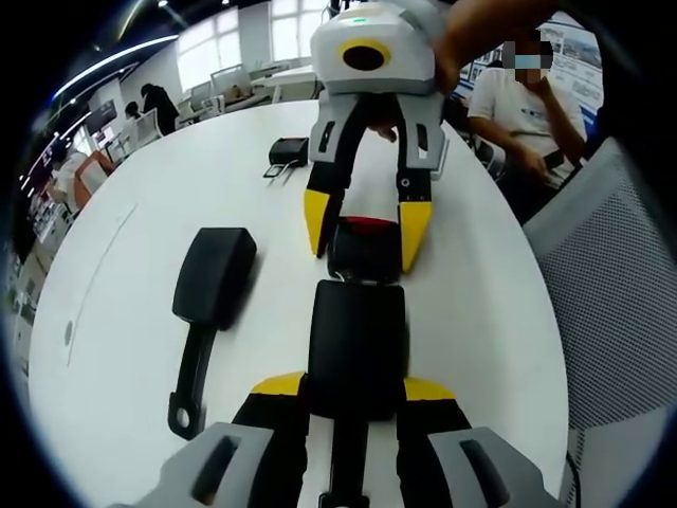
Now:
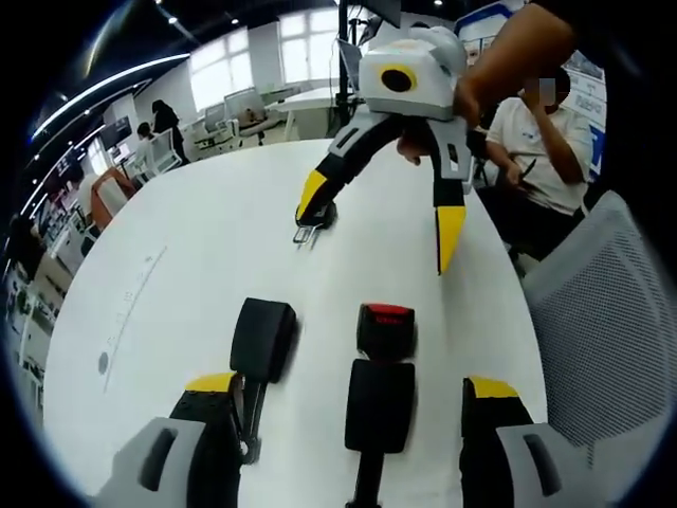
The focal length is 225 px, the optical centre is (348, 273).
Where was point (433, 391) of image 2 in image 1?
[431, 339]
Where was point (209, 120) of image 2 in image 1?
[195, 99]
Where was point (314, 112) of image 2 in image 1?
[301, 86]
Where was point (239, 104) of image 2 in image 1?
[226, 81]
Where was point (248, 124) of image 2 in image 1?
[234, 100]
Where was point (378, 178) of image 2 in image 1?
hidden
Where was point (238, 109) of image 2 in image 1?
[225, 86]
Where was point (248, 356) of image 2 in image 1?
[193, 292]
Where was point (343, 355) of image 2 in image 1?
[311, 291]
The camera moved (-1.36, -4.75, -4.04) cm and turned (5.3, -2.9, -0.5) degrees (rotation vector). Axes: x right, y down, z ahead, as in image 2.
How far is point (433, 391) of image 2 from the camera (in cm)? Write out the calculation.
Same point in image 1: (431, 339)
Lens distortion: too large to triangulate
Estimated depth ~ 16.8 cm
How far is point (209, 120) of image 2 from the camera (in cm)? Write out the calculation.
Same point in image 1: (195, 99)
Lens distortion: too large to triangulate
Estimated depth ~ 230.8 cm
